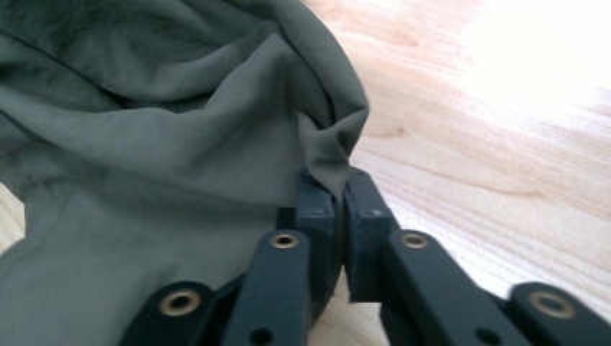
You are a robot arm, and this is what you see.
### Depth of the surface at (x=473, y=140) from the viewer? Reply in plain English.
Estimated at 0.15 m.

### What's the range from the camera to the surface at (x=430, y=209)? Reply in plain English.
It's 0.14 m away.

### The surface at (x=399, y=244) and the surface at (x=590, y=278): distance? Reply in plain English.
Just about 0.11 m.

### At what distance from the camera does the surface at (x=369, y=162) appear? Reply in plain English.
0.16 m, roughly.

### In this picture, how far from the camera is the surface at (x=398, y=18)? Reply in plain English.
Approximately 0.19 m.

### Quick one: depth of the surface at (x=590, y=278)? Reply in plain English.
The camera is 0.12 m from the surface at (x=590, y=278).

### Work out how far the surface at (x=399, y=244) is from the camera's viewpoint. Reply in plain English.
It's about 0.07 m away.

